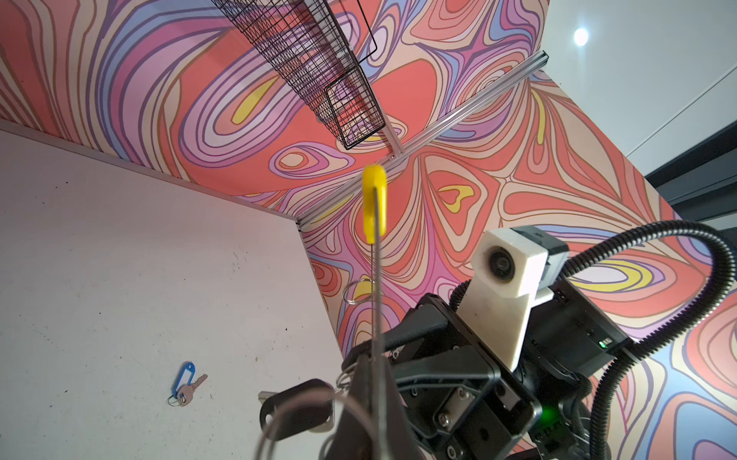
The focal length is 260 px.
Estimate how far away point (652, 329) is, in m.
0.599
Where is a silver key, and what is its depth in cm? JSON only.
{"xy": [185, 391], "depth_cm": 39.7}
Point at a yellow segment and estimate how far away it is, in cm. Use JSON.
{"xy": [252, 99], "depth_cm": 53.7}
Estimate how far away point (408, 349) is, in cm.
18.6
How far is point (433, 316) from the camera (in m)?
0.185
